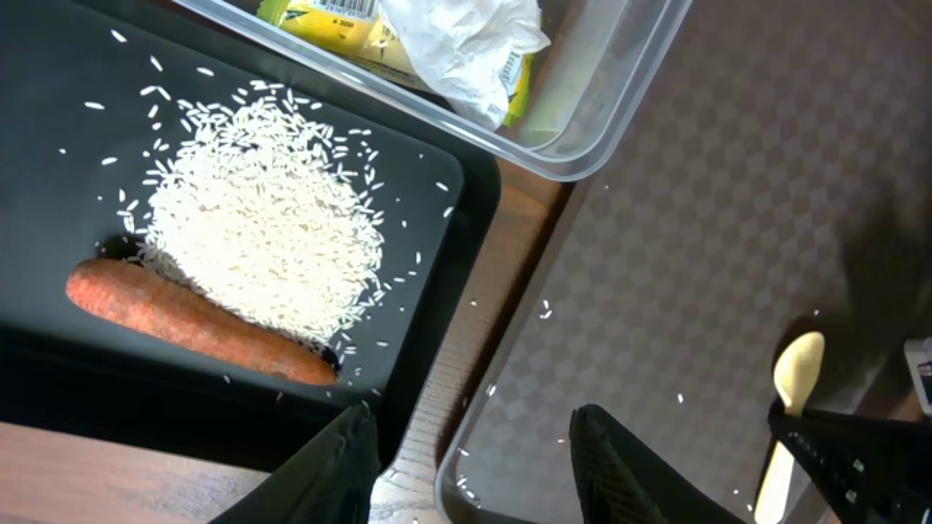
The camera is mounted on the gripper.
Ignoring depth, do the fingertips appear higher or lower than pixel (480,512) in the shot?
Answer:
Higher
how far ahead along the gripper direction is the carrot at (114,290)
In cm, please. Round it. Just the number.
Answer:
11
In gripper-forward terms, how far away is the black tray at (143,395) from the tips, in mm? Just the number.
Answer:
116
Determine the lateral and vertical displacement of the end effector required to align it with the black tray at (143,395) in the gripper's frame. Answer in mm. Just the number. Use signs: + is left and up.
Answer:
168, -96
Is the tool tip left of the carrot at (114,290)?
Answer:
No
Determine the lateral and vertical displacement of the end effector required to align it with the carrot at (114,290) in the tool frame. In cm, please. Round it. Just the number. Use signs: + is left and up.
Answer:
16, -3
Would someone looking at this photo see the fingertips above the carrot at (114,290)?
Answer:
No
